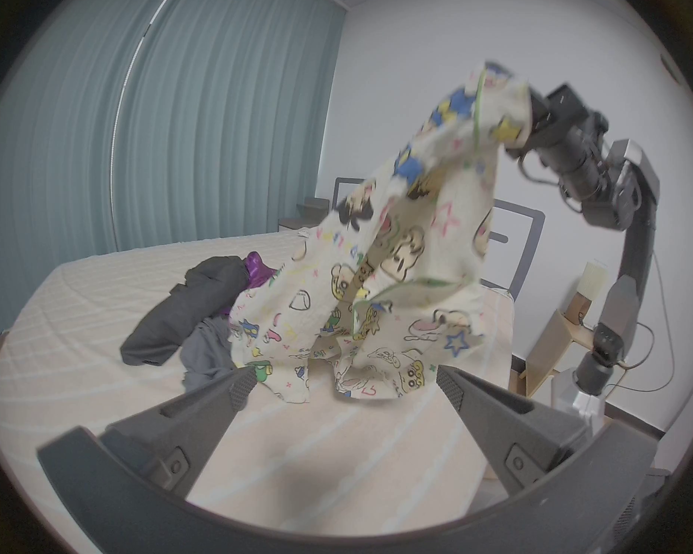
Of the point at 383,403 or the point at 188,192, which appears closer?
the point at 383,403

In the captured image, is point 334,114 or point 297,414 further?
point 334,114

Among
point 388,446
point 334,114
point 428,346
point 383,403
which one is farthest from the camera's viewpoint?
point 334,114

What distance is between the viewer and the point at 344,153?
4.796ft

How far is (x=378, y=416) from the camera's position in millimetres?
268

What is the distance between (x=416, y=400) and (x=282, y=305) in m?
0.288

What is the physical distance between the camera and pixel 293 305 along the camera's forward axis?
0.210 m

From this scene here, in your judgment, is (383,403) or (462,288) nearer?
(462,288)

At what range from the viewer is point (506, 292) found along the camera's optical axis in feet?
2.730

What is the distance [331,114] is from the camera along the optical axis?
143.9cm

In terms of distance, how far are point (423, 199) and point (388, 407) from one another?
317mm

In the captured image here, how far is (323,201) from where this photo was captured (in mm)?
1676

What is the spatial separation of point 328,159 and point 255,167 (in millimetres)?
661

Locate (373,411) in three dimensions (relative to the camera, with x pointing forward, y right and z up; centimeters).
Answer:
(27.6, 4.5, -22.1)

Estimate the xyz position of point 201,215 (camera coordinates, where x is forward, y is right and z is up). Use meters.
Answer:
(1.136, -1.033, 0.434)

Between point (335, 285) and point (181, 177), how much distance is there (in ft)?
4.814

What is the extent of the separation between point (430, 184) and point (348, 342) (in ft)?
0.716

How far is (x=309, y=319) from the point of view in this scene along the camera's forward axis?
20.9 cm

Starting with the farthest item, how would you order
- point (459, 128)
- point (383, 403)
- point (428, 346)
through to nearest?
point (383, 403) > point (428, 346) > point (459, 128)

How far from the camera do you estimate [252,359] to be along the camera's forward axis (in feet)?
0.870

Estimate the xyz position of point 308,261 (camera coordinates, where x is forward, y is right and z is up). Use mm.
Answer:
(202, -41, 17)

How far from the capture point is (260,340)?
0.806ft

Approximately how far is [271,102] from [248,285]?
1552mm
